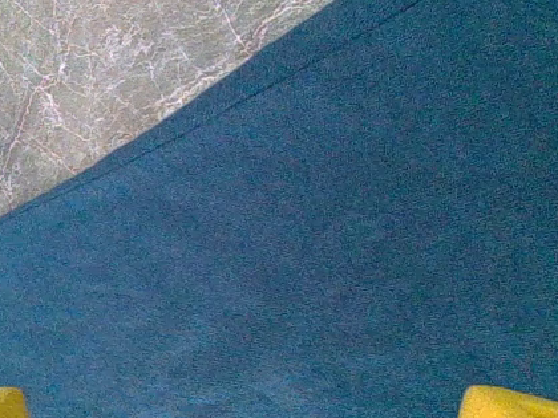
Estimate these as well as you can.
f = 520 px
What's the camera depth reading for the surface at 98,212? Roughly is fine. Spell it out.
Answer: nineteen centimetres
Depth estimate for the surface at 411,268, please. Roughly is fine. Spell it out.
Answer: fourteen centimetres
Which lies at a shorter distance from the camera: the surface at 262,3 or the surface at 20,262?
Answer: the surface at 262,3
What's the distance from my viewpoint to the surface at 11,21? Roughly is fine. Spell it out.
Answer: eighteen centimetres
What distance is the surface at 239,370 from the camera at? Roughly is fine. Spell it out.
Answer: eighteen centimetres
Can you tell how far the surface at 145,291 is from the camera? Roughly is fine. Spell it out.
Answer: nineteen centimetres
